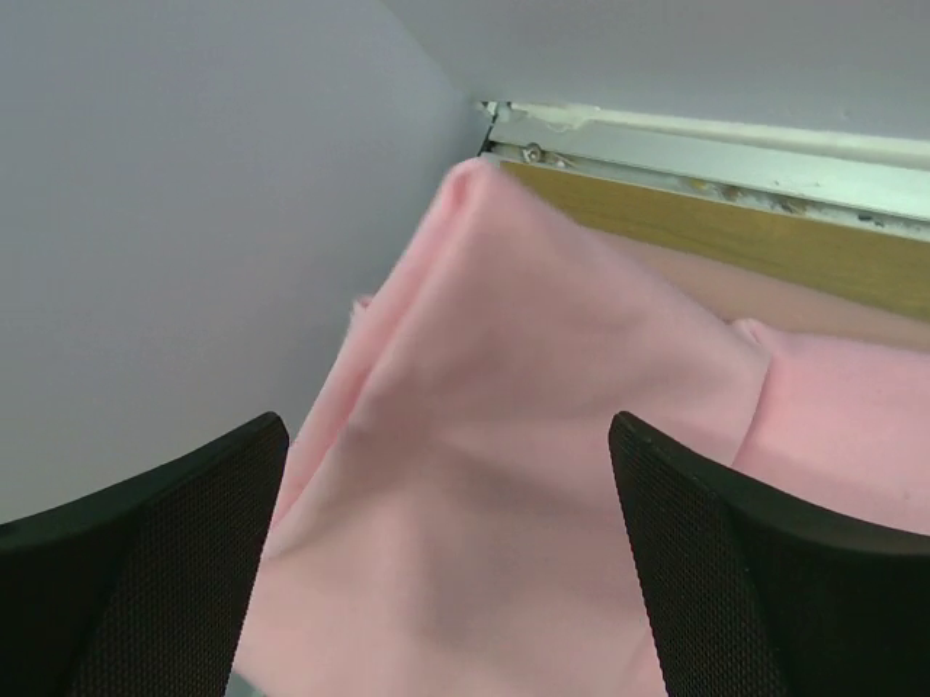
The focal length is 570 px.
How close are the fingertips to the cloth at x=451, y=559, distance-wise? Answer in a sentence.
That's about 10.3 cm.
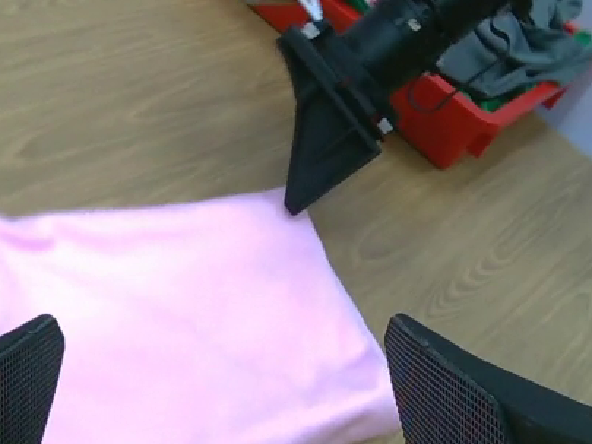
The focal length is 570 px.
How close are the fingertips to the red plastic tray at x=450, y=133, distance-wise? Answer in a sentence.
That's about 44.3 cm.
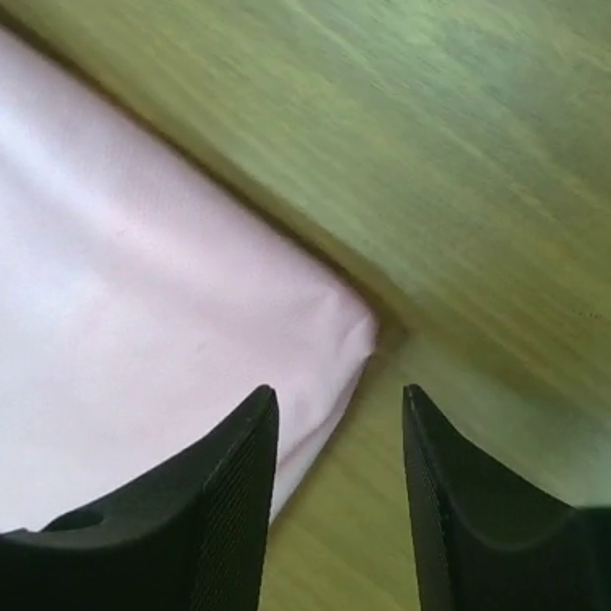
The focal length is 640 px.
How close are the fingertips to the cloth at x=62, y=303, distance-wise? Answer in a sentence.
That's about 10.6 cm.
